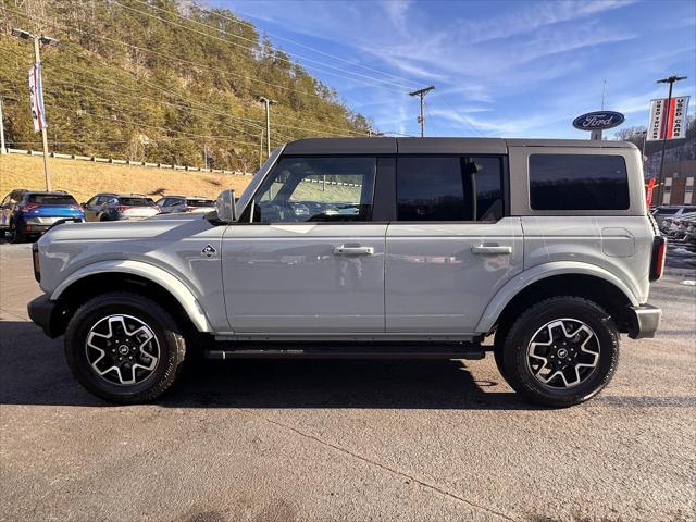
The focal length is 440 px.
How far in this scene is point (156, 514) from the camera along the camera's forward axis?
225 cm

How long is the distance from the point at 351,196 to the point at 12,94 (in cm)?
6909

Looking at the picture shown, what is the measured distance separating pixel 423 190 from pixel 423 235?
0.36 meters

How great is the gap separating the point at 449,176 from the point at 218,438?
2.49 meters

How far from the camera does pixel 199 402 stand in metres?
3.48

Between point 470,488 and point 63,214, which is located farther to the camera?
point 63,214

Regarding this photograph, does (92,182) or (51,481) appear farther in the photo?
(92,182)

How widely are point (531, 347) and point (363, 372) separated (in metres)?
1.50

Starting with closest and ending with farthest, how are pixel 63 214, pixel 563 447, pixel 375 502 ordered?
pixel 375 502
pixel 563 447
pixel 63 214

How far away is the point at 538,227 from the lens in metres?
3.26

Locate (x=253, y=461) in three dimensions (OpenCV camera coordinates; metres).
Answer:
(-0.57, 1.22, 2.70)

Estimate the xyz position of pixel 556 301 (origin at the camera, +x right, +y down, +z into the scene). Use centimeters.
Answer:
(153, 30, 326)

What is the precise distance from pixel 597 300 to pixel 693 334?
2.90m

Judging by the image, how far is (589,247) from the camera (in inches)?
127

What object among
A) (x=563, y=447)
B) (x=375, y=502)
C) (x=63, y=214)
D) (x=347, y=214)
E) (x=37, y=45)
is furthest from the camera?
(x=37, y=45)

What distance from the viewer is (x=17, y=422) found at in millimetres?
3174

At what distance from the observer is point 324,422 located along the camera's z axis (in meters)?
3.17

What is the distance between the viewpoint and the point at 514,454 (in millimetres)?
2760

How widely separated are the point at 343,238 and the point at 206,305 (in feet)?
3.81

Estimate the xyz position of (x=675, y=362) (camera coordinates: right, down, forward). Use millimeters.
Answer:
(3195, 991, 4312)

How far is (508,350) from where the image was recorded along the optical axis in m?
3.29

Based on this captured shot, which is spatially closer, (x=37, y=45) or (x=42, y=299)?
(x=42, y=299)

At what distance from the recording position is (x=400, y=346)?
3.41 metres
